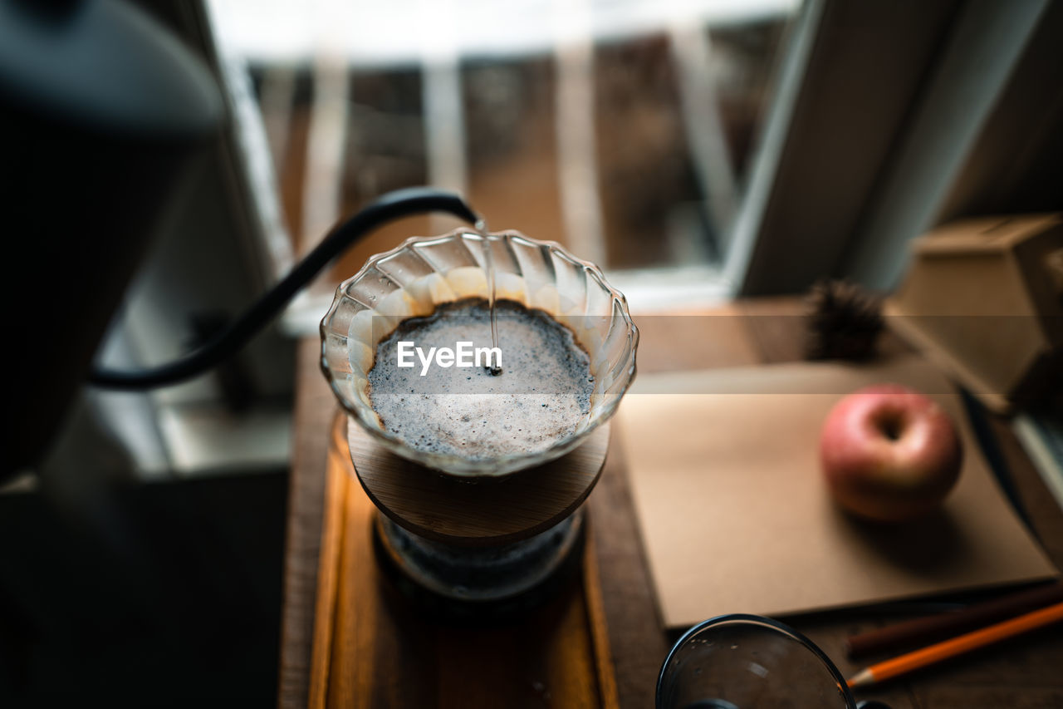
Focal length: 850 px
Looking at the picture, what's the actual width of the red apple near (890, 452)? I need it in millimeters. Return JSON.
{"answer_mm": 73}
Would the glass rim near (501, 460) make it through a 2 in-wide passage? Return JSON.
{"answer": false}
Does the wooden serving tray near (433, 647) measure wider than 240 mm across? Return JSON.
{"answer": false}
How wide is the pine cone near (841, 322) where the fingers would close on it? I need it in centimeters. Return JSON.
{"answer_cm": 4.8}
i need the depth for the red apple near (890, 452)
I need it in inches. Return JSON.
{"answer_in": 16.8}
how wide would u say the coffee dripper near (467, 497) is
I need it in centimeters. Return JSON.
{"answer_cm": 11.5}
